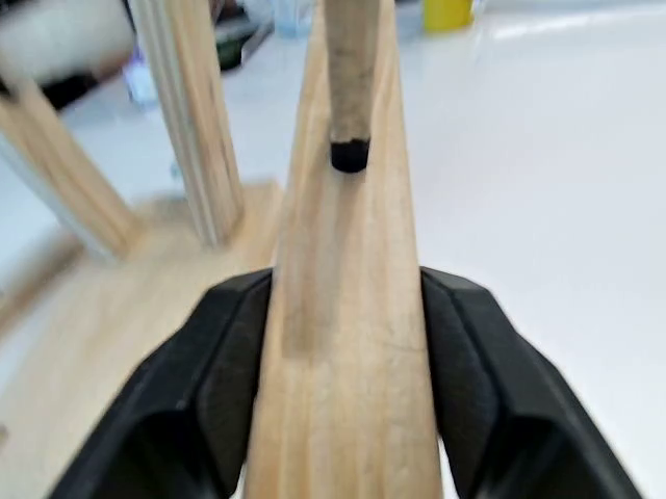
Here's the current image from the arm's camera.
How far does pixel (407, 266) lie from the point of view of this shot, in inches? 3.5 in
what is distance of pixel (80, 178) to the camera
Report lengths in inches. 7.6 in
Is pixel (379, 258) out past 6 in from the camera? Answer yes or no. No
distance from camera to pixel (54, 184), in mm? 181 mm
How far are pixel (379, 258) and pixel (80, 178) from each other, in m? 0.205 m
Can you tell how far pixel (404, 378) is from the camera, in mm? 74 mm
